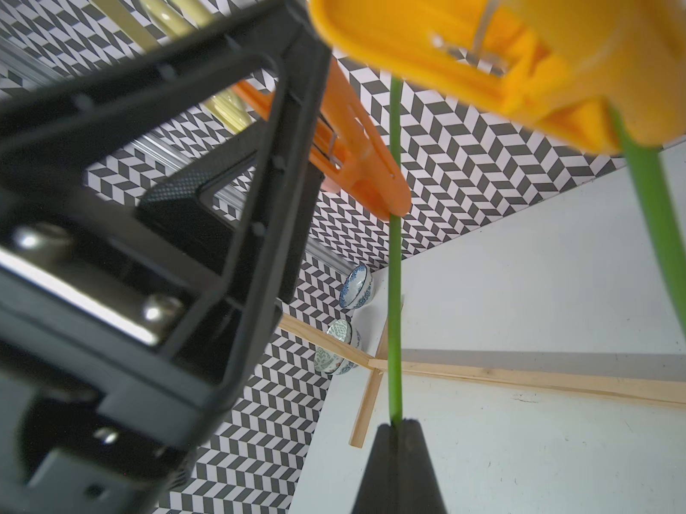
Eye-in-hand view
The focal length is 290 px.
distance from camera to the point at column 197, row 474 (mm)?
Approx. 566mm.
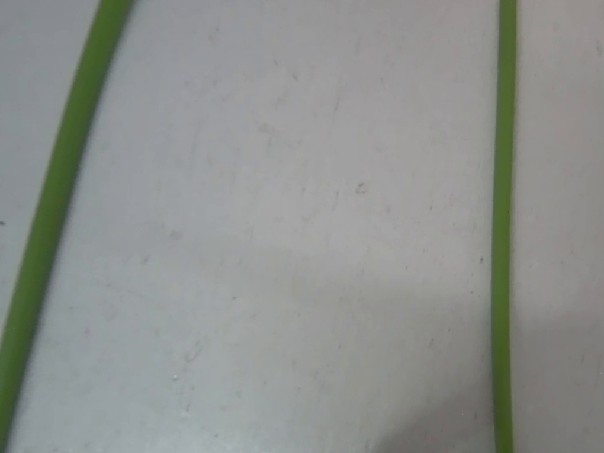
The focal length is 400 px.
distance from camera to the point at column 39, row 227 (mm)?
Approx. 124mm.
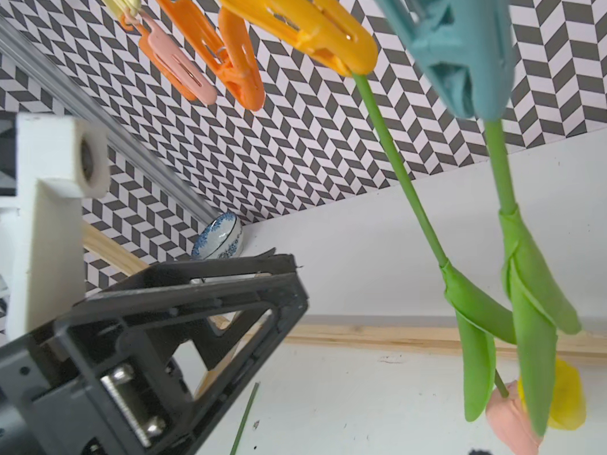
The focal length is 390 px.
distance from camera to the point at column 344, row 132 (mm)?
Approx. 592mm.
